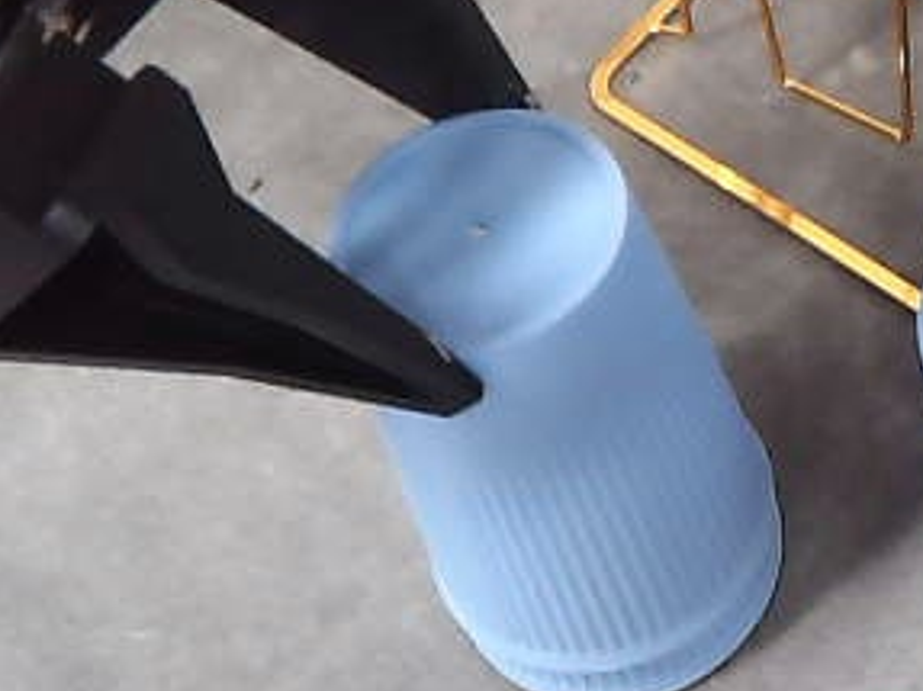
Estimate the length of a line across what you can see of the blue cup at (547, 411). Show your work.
Physical span ≈ 6.7 cm
Edges: (398, 463), (714, 353)
Span in the image = √((714 − 398)² + (463 − 353)²) = 335 px
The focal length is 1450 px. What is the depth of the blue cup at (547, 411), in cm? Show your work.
Depth = focal length × physical span / span in the image = 1450 × 6.7 / 335 = 29.0 cm
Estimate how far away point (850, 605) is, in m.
0.34
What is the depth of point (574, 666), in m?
0.32
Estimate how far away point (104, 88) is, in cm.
19.2
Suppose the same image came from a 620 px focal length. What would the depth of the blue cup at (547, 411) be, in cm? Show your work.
Depth = focal length × physical span / span in the image = 620 × 6.7 / 335 = 12.4 cm
